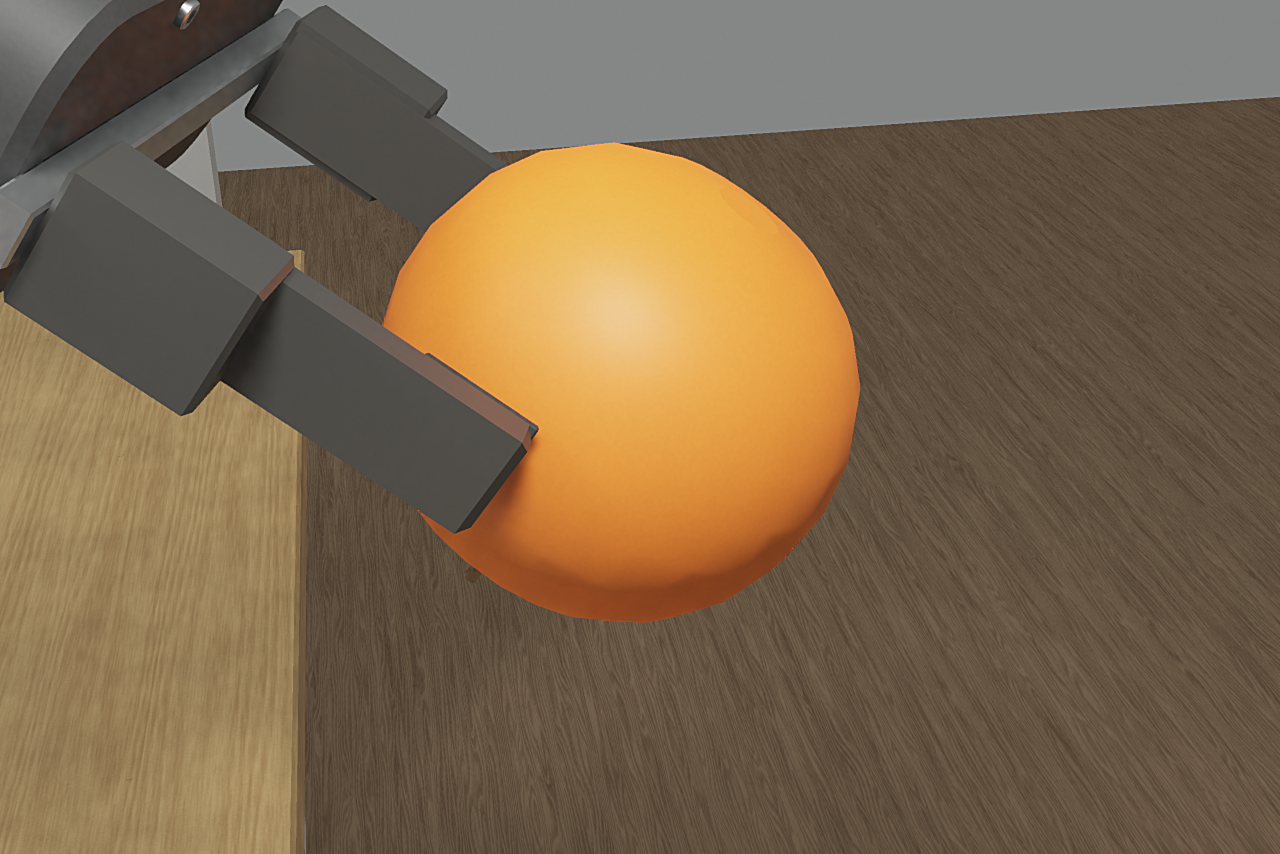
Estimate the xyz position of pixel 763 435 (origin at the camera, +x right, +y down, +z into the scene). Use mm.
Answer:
(19, 1, 261)

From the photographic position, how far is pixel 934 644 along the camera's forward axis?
2.37m

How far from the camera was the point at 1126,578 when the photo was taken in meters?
2.51

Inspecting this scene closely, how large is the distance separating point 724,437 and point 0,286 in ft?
0.37

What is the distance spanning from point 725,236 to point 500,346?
0.129ft

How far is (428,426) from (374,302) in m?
3.32

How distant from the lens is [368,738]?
2203 mm

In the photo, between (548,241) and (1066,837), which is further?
(1066,837)

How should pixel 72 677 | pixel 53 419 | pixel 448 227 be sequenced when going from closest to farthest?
pixel 448 227
pixel 72 677
pixel 53 419

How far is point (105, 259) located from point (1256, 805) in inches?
80.51

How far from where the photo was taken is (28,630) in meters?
0.75

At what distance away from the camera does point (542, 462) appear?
10.09 inches

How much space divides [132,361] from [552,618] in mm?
2229

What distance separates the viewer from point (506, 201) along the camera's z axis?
10.60 inches

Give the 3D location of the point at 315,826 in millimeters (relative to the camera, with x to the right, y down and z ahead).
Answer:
(-385, 475, 2051)

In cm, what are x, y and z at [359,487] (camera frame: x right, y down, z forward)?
(-45.6, 9.8, 280.8)

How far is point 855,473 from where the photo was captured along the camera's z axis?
2.82 metres

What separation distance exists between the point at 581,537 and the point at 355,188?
0.10 m

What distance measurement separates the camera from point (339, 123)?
12.77 inches

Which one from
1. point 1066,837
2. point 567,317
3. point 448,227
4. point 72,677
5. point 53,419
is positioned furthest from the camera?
point 1066,837

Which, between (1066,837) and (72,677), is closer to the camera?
(72,677)

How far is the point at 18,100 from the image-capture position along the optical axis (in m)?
0.22
